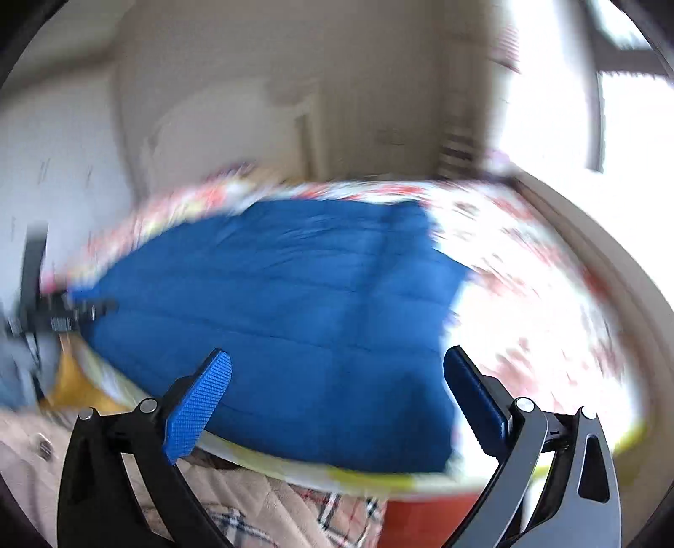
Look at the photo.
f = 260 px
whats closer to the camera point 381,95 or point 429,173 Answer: point 381,95
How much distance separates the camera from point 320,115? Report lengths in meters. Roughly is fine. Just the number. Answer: 1.16
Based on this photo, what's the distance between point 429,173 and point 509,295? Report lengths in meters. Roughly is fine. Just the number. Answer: 1.18
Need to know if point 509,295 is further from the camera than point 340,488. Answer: Yes.
